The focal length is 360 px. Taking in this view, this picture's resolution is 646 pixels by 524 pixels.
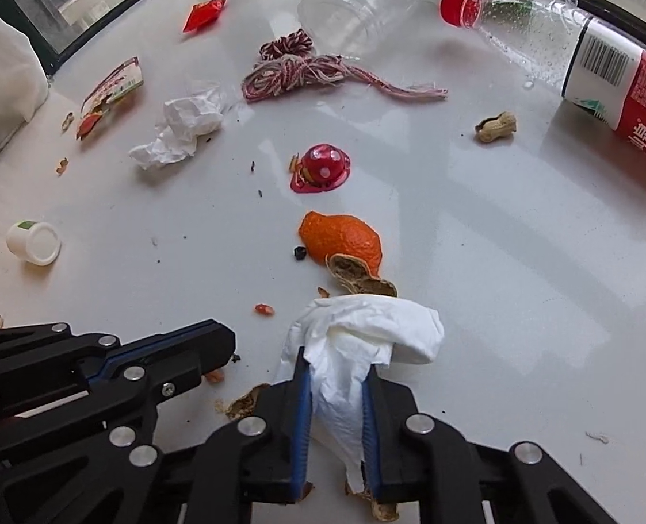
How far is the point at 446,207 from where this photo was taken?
16.1 centimetres

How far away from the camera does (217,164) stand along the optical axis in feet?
0.68

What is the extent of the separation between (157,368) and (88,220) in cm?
18.2

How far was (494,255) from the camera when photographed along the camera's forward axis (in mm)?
147

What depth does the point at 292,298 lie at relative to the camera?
160mm

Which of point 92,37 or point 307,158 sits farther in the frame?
point 92,37

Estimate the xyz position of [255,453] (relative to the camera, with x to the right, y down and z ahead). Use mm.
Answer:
(-16, 43, 71)

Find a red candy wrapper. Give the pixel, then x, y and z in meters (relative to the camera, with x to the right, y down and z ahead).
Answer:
(321, 170), at (-0.001, -0.047, 0.176)

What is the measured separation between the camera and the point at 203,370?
125 mm

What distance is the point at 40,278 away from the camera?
0.21 meters

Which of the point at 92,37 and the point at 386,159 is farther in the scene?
the point at 92,37

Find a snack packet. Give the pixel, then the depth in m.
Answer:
(111,89), 0.280 m

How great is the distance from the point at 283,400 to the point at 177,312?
0.11 m

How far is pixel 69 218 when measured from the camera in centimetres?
23.1

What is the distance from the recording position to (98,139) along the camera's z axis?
26.7 cm

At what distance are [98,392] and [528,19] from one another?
0.27 meters

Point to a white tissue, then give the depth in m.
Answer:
[365, 342], 0.104 m

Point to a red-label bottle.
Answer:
(618, 84)

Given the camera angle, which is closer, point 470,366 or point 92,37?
point 470,366

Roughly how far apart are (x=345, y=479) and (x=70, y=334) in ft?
0.41

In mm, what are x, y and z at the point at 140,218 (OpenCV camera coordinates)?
(-119, -29, 206)

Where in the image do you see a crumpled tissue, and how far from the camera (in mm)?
(180, 130), 195 mm

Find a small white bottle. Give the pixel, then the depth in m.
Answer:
(32, 243), 0.193 m
